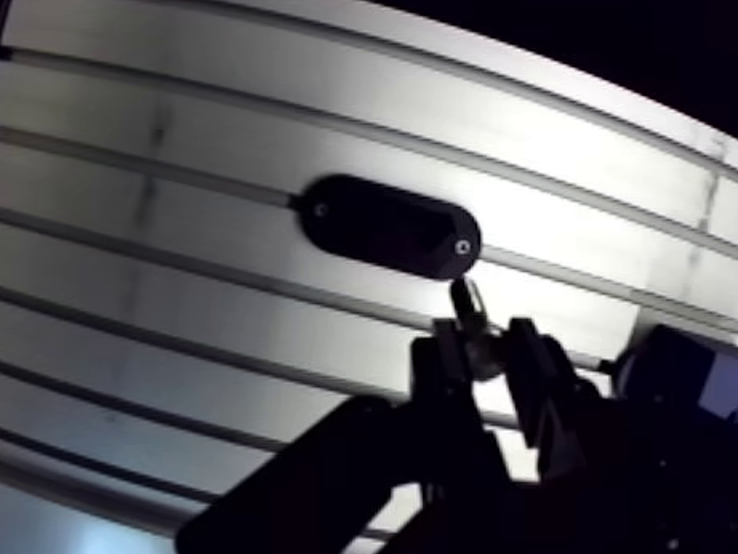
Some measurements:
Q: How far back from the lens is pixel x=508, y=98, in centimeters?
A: about 34.2 cm
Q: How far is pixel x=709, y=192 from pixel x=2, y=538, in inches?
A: about 21.6 in
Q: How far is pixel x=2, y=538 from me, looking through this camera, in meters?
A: about 0.355 m
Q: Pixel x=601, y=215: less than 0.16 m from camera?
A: no
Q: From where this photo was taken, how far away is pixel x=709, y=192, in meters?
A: about 0.361 m
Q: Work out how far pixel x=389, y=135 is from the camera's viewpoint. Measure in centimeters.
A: about 34.7 cm
